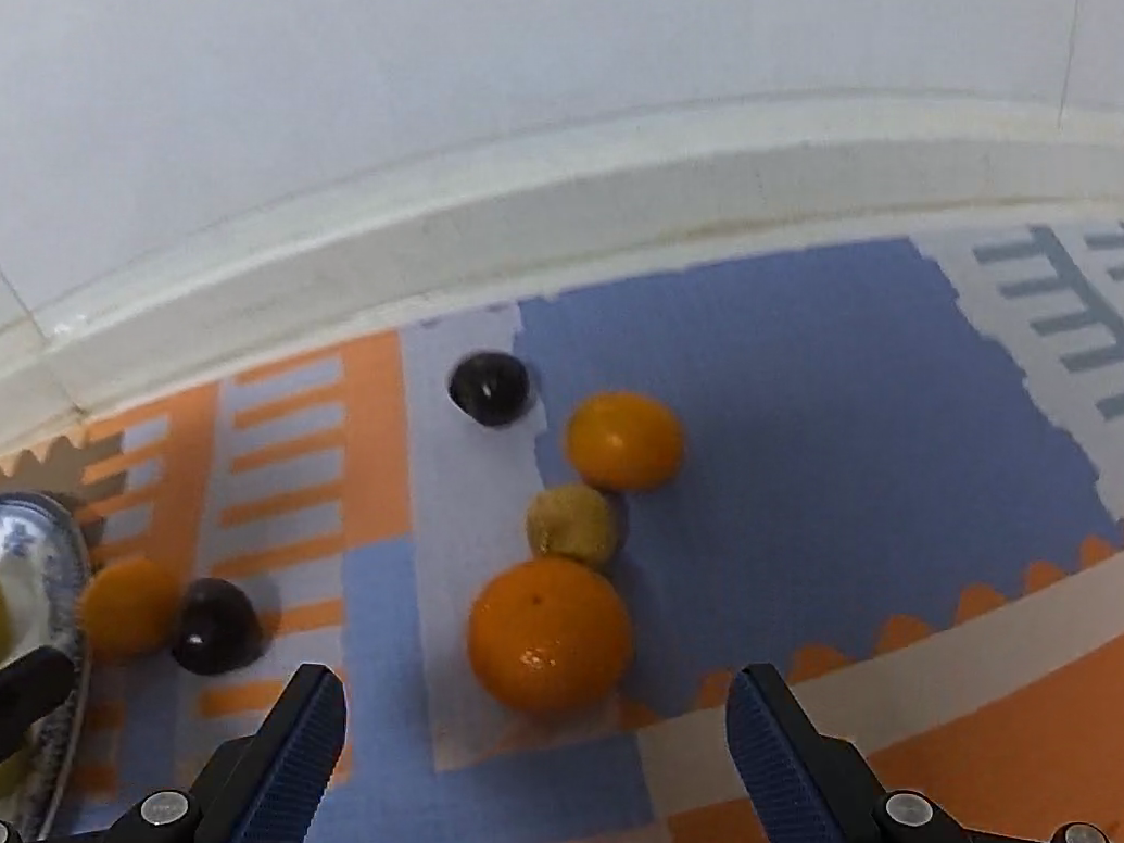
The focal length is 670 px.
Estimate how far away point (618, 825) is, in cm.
14.9
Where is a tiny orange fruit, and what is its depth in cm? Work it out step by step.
Pixel: (546, 633)
Endpoints: (467, 636), (631, 636)
Apparent size = 631 − 467 = 164 px
Real size ≈ 3.9 cm
Distance from the camera = focal length × real size ÷ apparent size = 670 × 3.9 ÷ 164 = 15.9 cm
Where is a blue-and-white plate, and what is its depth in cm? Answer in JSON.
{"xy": [27, 540], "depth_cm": 23.4}
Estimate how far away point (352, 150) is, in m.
0.25
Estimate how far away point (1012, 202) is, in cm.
27.7
